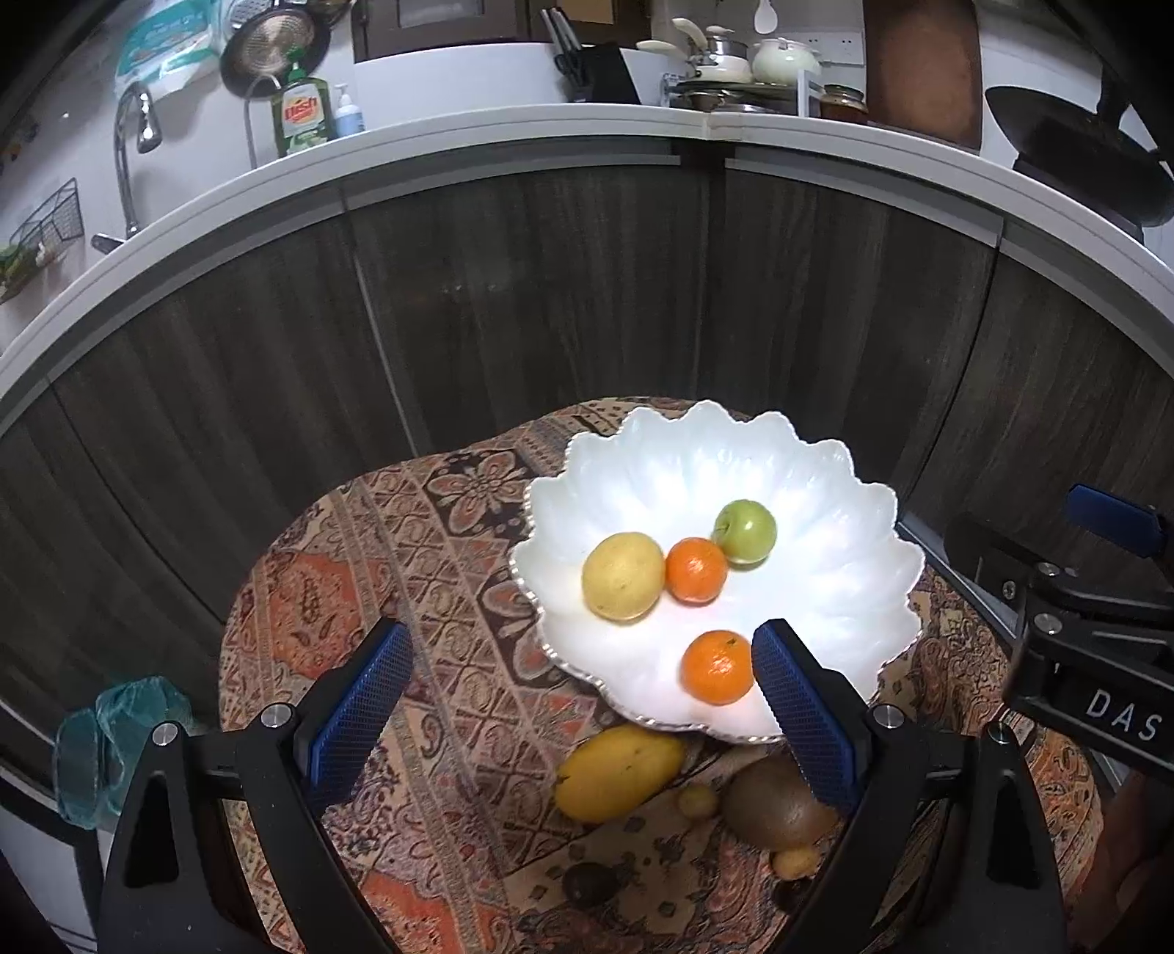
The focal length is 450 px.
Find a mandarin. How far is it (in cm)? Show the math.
Location: (695, 569)
Edges: (697, 537), (697, 606)
Apparent span = 606 - 537 = 69 px
Real span: about 4.8 cm
Distance from the camera = focal length * real span / apparent span = 450 * 4.8 / 69 = 31.3 cm
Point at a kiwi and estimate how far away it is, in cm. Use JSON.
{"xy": [778, 804], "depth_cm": 17.2}
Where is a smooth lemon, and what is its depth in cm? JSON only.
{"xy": [622, 574], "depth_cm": 27.7}
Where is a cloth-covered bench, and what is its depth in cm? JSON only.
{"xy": [441, 588], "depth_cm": 33.9}
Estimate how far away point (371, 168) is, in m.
0.300
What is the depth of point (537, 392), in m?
0.573
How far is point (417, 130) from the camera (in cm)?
28.9
